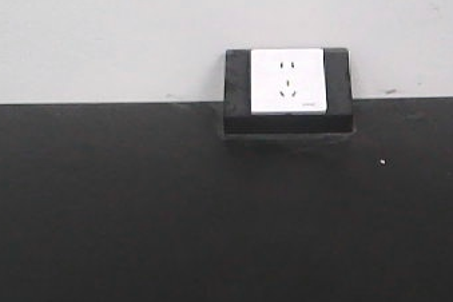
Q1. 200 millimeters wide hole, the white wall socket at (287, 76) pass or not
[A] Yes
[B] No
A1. A

